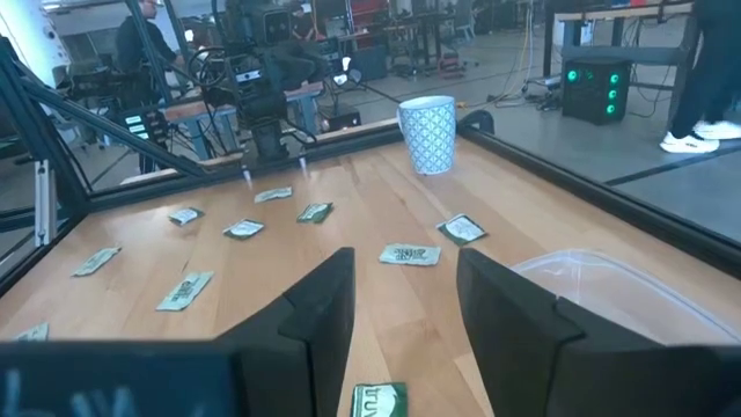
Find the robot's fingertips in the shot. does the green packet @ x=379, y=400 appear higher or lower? lower
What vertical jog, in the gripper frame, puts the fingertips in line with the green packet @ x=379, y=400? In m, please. 0.139 m down
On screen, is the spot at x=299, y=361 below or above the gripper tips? below
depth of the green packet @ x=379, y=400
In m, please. 0.236 m
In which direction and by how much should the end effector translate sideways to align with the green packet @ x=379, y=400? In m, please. 0.006 m to the left
